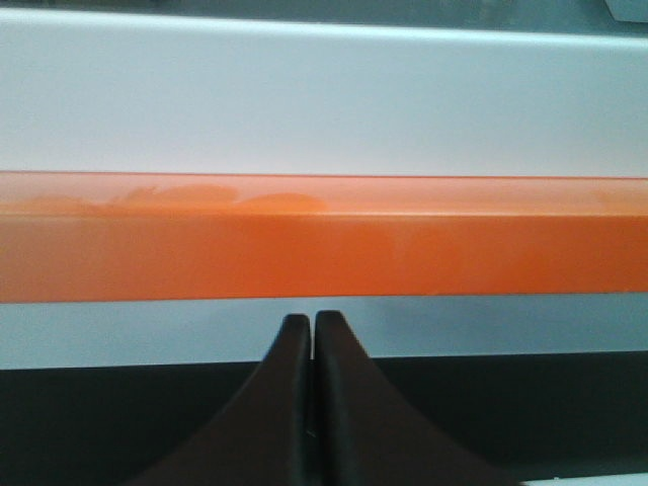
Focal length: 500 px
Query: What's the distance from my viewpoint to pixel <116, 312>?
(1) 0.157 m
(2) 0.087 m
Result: 1
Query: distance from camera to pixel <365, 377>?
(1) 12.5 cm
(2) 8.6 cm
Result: 2
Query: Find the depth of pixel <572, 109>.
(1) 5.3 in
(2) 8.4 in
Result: 1
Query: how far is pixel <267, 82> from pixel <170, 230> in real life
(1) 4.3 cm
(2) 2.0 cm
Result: 1
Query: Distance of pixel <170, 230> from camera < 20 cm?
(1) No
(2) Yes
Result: 2
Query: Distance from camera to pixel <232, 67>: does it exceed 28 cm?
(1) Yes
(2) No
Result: 2
